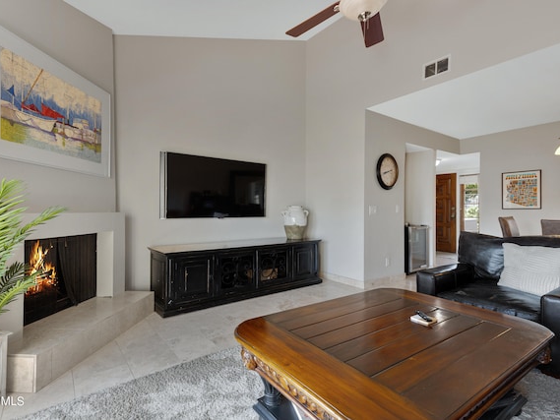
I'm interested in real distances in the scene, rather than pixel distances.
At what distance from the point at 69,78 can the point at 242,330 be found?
271 centimetres

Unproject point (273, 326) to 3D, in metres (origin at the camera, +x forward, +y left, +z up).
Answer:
(1.59, 0.04, -0.63)

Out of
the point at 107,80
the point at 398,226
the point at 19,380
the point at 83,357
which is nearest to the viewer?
the point at 19,380

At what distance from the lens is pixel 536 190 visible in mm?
4855

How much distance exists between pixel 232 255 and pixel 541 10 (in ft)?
11.9

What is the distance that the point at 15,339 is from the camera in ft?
6.05

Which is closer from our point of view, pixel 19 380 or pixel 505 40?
pixel 19 380

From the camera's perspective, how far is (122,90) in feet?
10.7

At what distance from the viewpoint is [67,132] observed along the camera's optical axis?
8.47 feet

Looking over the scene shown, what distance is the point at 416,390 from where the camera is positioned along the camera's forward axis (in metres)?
1.06

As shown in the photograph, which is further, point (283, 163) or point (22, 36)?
point (283, 163)

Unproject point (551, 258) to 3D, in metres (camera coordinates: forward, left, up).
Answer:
(2.41, -2.13, -0.38)

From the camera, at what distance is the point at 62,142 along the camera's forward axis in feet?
8.31

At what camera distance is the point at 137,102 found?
3.34 metres

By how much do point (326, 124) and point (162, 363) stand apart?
3790mm

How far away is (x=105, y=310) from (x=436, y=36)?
4233 mm

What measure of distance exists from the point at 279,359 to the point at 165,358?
50.5 inches

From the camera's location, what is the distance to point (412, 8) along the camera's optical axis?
340 cm

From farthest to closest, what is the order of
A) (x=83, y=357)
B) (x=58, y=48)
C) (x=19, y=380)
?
(x=58, y=48) > (x=83, y=357) > (x=19, y=380)

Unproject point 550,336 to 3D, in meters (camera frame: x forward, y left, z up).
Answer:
(1.49, -1.32, -0.62)

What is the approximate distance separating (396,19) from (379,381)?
3929 millimetres

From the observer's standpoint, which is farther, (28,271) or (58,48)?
(58,48)

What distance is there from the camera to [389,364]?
1229 millimetres
